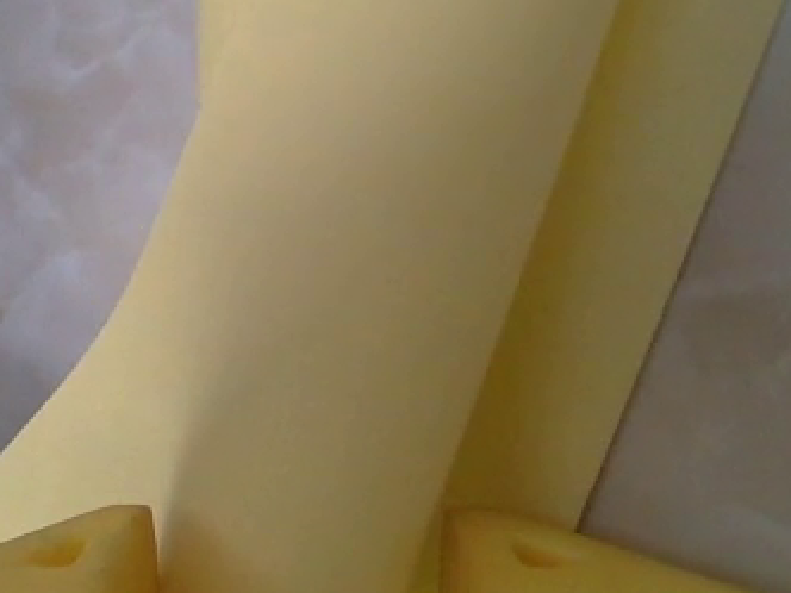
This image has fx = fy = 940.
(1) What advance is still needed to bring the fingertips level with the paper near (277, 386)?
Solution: 0.6cm
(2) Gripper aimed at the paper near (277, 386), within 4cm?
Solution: yes
